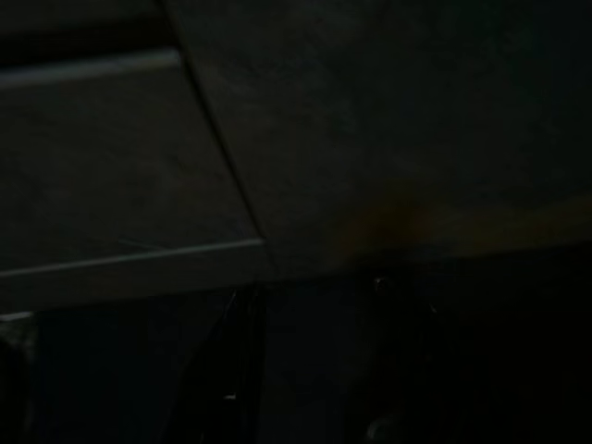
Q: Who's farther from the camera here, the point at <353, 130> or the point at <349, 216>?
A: the point at <349, 216>
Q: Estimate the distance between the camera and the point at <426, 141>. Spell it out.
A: twenty-one centimetres
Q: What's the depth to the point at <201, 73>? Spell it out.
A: fifteen centimetres
